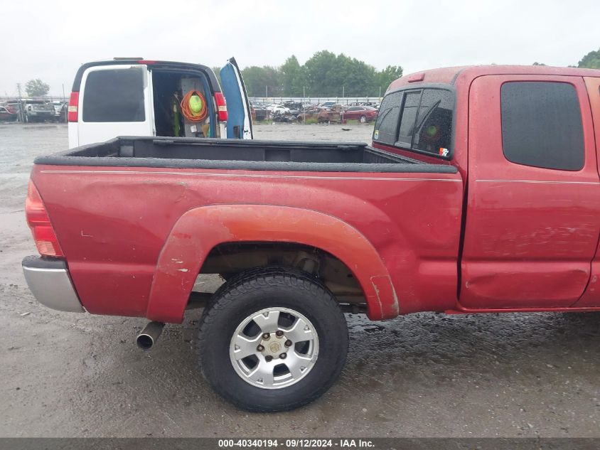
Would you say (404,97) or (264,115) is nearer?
(404,97)

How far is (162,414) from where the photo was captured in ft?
9.08

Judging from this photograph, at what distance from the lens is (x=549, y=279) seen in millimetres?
2804

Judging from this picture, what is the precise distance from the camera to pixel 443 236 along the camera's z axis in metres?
2.67

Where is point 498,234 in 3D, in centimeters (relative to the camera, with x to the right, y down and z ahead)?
(111, 5, 268)

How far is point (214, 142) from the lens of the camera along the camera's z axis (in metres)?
4.21

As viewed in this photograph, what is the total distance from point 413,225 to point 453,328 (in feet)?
5.21

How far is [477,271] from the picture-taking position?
2749 mm

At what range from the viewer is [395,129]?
3.79 metres

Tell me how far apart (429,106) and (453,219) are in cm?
91

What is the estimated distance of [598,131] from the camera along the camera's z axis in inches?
110

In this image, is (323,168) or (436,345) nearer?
(323,168)

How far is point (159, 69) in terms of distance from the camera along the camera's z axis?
607 cm

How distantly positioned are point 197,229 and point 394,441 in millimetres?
1537

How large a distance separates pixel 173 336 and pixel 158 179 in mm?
1621

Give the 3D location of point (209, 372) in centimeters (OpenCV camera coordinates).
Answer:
(-51, 83, 269)

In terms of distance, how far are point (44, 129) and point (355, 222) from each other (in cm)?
3053

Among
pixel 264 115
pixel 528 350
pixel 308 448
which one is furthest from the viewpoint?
pixel 264 115

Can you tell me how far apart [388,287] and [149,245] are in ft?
4.36

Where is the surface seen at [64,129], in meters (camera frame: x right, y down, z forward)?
(-13.90, -5.62, 28.21)

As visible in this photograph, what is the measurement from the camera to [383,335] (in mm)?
3723

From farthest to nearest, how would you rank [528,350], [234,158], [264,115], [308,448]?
[264,115] → [234,158] → [528,350] → [308,448]

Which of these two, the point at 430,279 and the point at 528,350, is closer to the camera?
the point at 430,279
